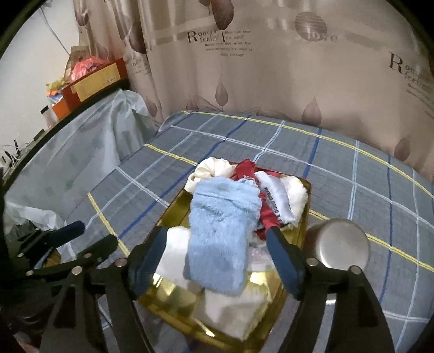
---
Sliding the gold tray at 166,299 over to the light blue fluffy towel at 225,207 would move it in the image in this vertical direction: up.
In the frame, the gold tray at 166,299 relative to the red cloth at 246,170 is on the left.
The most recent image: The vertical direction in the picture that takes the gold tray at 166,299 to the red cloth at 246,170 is up.
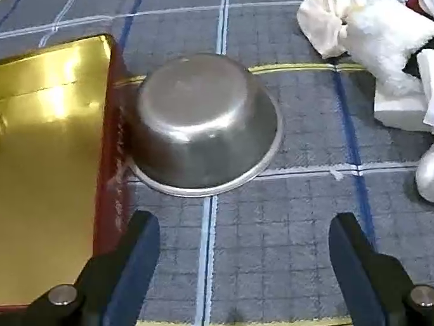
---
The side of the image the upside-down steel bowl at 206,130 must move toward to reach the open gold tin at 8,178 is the left.
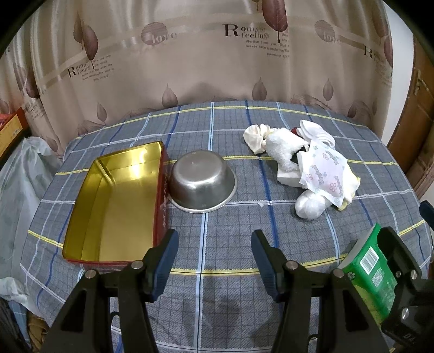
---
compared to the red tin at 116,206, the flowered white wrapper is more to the right in this shot.
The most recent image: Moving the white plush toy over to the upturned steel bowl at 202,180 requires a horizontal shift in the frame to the left.
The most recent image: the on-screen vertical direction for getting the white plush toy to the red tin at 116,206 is down
